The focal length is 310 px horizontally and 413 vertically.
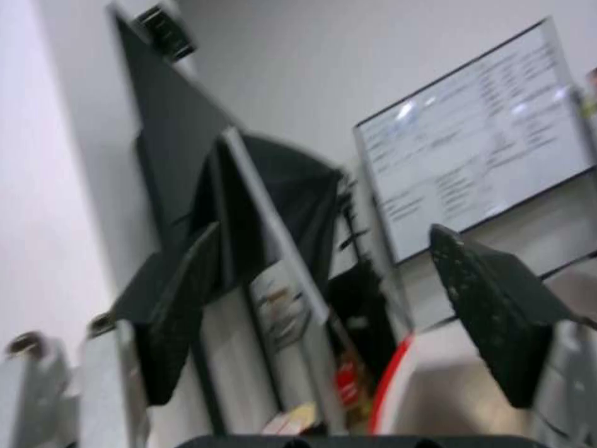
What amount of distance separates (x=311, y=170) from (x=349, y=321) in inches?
59.88

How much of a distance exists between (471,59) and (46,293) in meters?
2.731

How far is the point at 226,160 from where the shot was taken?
112.6cm

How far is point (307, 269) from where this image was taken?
1.190m

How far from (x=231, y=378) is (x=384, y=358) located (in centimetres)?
153.5

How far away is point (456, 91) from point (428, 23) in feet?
1.672

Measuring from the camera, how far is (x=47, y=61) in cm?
73.8

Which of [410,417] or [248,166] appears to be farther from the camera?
[248,166]

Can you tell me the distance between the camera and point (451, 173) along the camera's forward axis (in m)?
2.220

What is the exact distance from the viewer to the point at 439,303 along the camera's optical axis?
97.49 inches

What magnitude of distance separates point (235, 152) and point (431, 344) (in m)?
0.923

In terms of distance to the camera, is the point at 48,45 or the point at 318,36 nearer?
the point at 48,45

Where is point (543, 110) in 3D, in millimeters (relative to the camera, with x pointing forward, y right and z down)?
(2123, 1722, -600)

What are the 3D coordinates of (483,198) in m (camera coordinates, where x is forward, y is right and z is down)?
(2.201, 1.345, -0.139)

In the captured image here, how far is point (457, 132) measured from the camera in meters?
2.205

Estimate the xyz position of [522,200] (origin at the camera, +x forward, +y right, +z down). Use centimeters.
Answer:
(217.0, 160.5, -12.4)

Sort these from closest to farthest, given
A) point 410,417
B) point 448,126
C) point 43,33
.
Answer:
point 410,417
point 43,33
point 448,126

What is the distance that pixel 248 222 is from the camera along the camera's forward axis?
1190 millimetres

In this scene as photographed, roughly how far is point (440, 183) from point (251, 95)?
1631 millimetres

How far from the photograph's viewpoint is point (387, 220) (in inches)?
90.52

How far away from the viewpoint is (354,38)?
2479 mm

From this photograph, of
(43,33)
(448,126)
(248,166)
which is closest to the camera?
(43,33)
